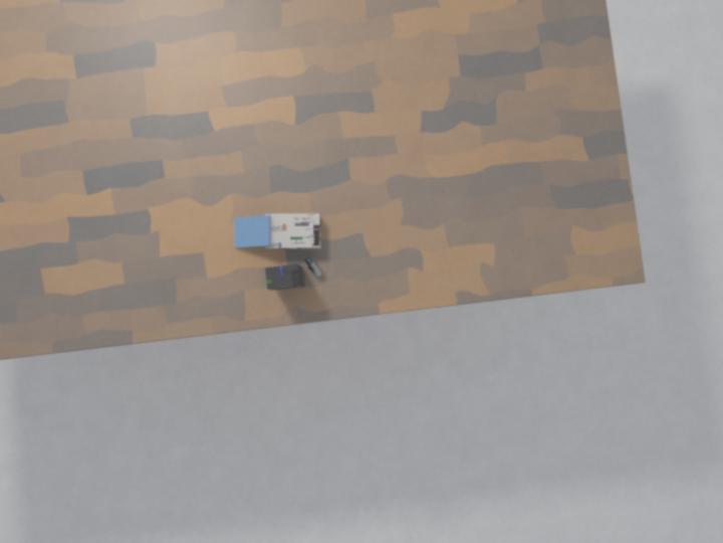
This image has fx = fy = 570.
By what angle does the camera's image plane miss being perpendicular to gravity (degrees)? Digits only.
3
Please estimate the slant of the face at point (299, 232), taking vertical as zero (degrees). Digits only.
90
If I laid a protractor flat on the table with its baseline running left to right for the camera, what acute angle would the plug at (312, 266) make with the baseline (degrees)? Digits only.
50
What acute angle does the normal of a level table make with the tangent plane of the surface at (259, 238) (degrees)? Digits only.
60
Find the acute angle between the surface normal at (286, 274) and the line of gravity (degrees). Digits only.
0
